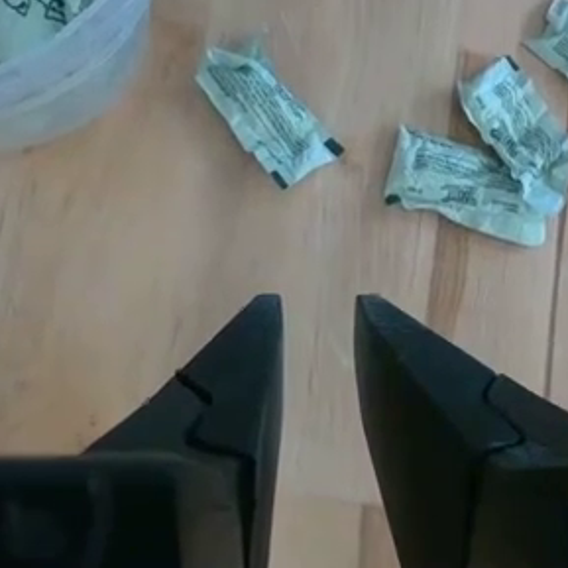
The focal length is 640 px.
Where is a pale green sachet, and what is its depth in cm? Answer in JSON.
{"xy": [447, 181], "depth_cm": 21.0}
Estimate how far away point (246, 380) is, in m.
0.075
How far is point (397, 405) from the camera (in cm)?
8.2
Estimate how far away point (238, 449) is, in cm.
6.1
